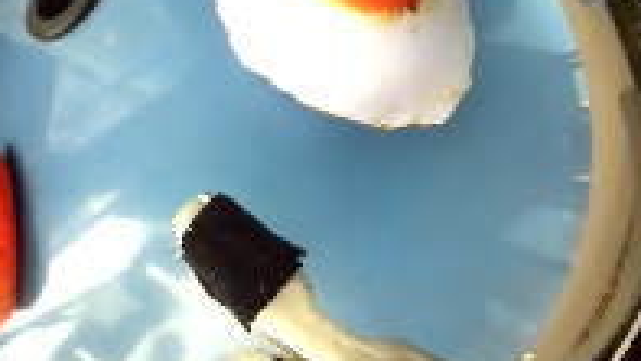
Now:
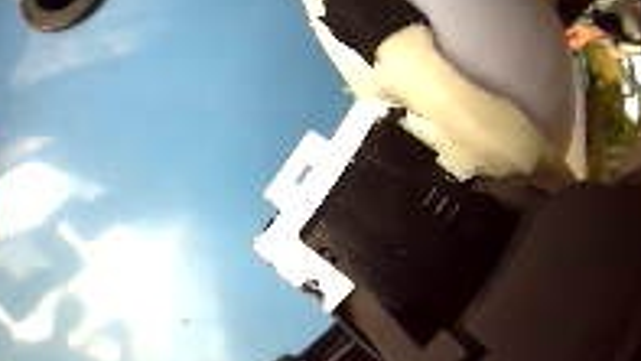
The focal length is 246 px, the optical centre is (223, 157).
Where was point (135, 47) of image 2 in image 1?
[149, 16]
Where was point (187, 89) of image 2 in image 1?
[220, 36]
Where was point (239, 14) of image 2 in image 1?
out of view
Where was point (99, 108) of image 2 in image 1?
[127, 91]
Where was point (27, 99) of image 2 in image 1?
[51, 110]
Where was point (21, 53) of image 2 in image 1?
[37, 70]
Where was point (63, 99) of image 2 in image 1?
[87, 96]
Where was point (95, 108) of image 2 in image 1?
[123, 92]
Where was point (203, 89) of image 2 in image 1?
hidden
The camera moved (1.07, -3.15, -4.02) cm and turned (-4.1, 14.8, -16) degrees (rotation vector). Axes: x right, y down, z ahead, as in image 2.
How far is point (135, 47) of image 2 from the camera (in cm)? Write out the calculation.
Match in image 1: (149, 16)
Lens distortion: too large to triangulate
Estimated depth ≈ 15.2 cm
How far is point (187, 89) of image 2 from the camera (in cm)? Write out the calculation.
Match in image 1: (220, 36)
Lens distortion: too large to triangulate
Estimated depth ≈ 15.7 cm
